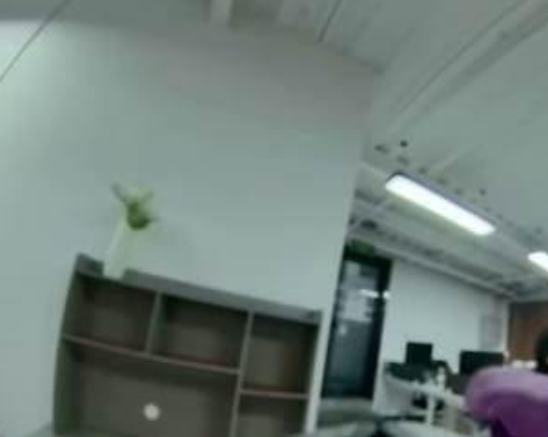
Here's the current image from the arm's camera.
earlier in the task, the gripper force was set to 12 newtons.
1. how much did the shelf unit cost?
can't tell from the photo
2. Which one is closer up, the surface at 390,37 or the point at 534,410?
The point at 534,410, it seems.
3. Now determine: the surface at 312,224 or the surface at 392,286, which is farther from the camera?
It's the surface at 392,286.
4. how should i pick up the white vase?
gently, keeping it upright
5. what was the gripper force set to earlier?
12 newtons
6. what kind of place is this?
it looks like an office with desks and monitors in the background.
